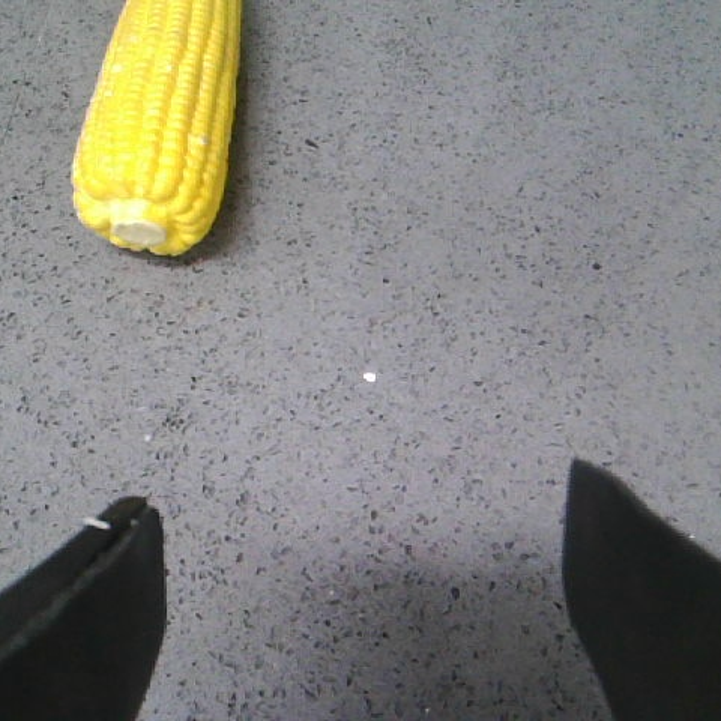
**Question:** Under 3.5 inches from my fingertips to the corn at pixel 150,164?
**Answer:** No.

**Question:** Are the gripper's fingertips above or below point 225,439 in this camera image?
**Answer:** Below.

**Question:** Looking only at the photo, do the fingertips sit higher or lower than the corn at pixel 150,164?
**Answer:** Lower.

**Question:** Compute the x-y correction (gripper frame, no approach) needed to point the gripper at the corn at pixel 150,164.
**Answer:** Left by 2.8 inches; up by 1.6 inches.

